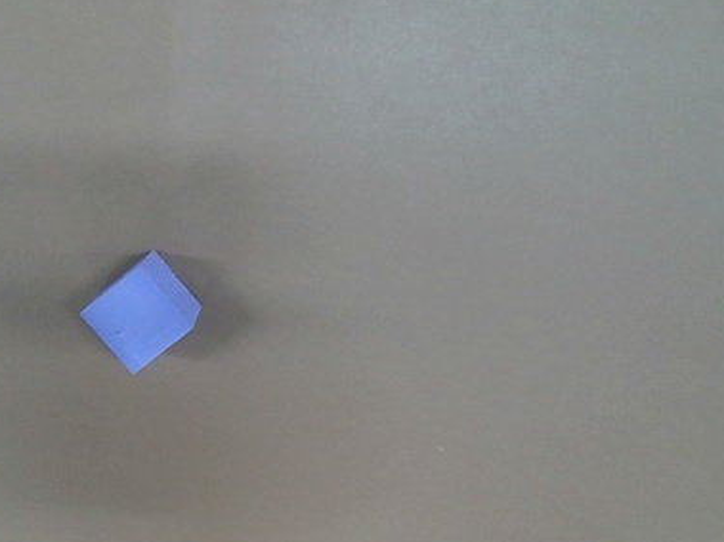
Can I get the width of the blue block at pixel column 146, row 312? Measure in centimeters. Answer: 7.1 centimeters
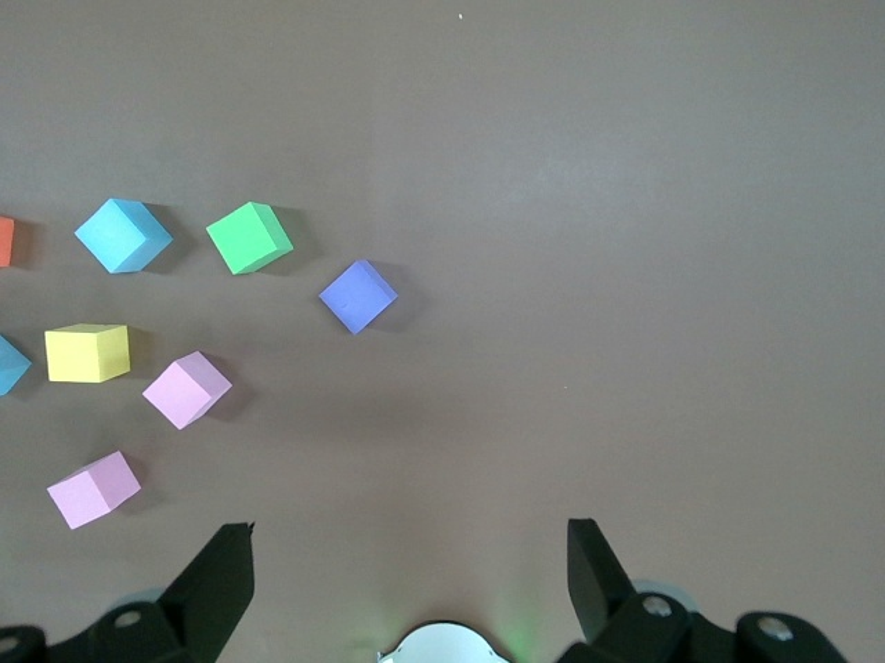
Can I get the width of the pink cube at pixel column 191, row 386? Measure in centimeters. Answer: 7.9 centimeters
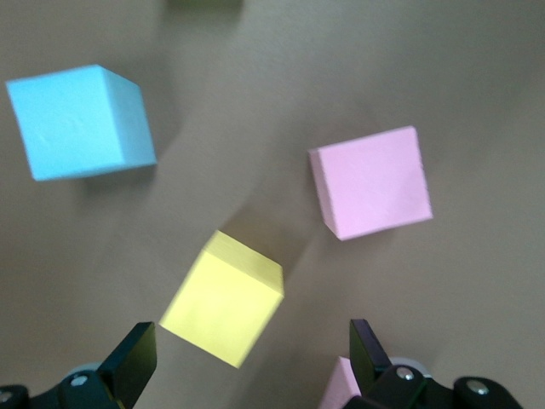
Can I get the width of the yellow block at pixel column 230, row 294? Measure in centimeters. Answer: 6.0 centimeters
